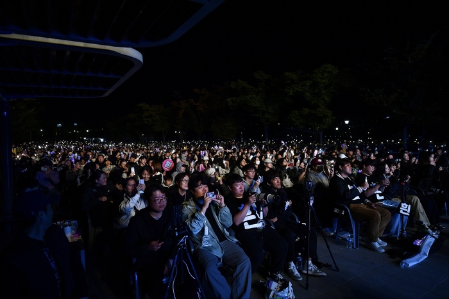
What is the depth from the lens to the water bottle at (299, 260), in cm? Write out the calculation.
Opposite edges: (299, 252), (299, 271)
Actual size across the view ≈ 30.6 cm
Size in the image = 271 - 252 = 19 px
Focal length ≈ 280 px
Distance = focal length × actual size / size in the image = 280 × 30.6 / 19 = 450.9 cm
